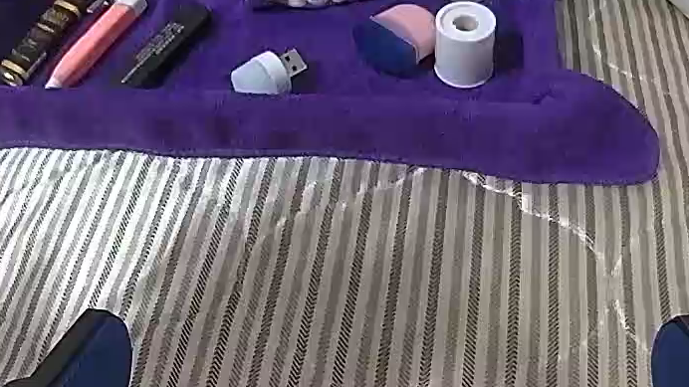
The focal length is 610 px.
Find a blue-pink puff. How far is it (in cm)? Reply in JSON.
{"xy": [396, 39], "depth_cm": 29.2}
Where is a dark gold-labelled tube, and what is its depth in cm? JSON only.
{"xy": [45, 39], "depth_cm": 32.5}
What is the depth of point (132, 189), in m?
0.273
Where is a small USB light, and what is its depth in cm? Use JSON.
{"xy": [267, 72], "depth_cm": 27.9}
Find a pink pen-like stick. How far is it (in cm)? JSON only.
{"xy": [100, 42], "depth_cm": 31.9}
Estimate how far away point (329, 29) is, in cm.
32.6
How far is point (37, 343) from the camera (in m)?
0.223
